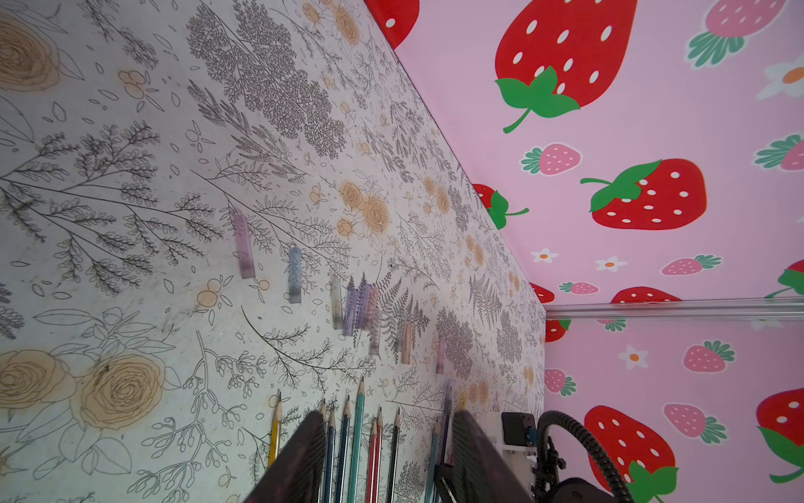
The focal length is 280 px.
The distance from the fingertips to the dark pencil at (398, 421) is 10.5 in.
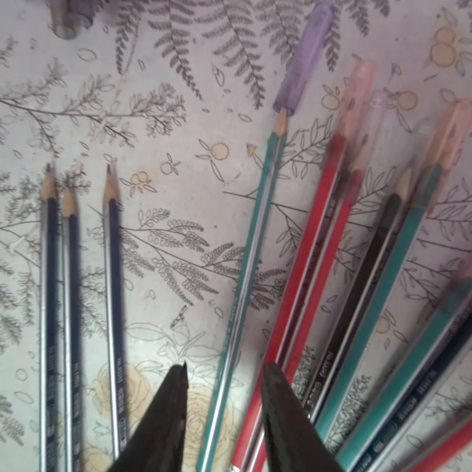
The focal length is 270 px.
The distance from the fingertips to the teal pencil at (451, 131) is 5.3 in.
